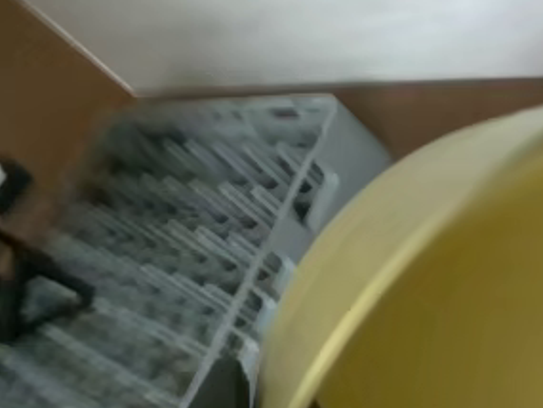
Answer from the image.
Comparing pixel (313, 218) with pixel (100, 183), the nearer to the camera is pixel (313, 218).
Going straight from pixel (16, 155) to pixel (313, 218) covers 65.6cm.
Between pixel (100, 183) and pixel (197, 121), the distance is 22.6cm.
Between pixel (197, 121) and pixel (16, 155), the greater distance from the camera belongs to pixel (16, 155).
